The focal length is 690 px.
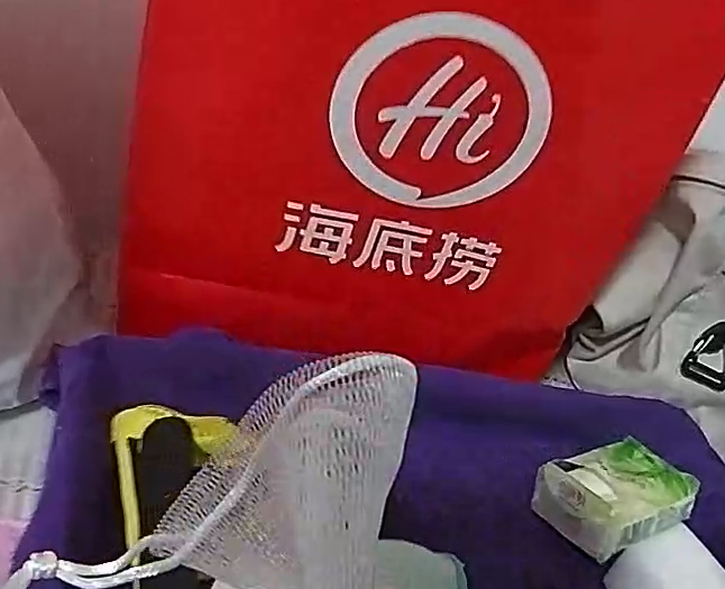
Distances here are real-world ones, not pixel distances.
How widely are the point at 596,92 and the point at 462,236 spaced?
0.276 ft

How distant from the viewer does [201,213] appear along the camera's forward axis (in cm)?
27.7

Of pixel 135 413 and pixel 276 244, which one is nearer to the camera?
pixel 135 413

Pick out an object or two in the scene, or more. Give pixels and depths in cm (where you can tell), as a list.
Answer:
- purple cloth (478, 408): 33.0 cm
- white mesh net pouch (309, 449)
- green tissue pack (614, 490): 30.3 cm
- red paper bag (420, 58): 23.9 cm

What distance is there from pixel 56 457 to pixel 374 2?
0.196 m

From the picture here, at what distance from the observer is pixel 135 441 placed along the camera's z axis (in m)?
0.248

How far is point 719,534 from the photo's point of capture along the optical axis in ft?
1.037

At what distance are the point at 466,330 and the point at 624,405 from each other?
0.345 feet

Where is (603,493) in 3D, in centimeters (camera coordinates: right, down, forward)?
(11.4, 8.9, 30.0)

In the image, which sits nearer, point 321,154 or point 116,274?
point 321,154

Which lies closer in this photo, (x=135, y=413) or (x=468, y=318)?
(x=135, y=413)

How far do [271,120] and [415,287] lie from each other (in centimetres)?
10.2

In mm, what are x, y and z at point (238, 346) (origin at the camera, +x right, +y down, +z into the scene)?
(-53, 21, 290)

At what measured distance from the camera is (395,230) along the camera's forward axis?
0.945 ft

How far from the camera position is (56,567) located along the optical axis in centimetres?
18.7

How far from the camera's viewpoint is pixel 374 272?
11.87 inches

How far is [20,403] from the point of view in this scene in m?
0.265

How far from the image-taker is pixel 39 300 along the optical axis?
0.268 metres
